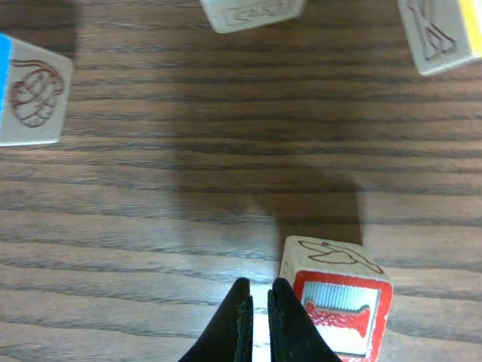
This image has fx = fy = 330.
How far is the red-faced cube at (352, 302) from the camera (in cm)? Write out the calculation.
Physical span: about 4.0 cm
Endpoints: (307, 237), (381, 344)
Span in pixels = sqrt((381 - 307)^2 + (344 - 237)^2) = 130 px
Depth = focal length * physical span / span in pixels = 330 * 4.0 / 130 = 10.2 cm
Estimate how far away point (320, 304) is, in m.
0.094
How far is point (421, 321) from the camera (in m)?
0.129
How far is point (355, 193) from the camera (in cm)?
12.1
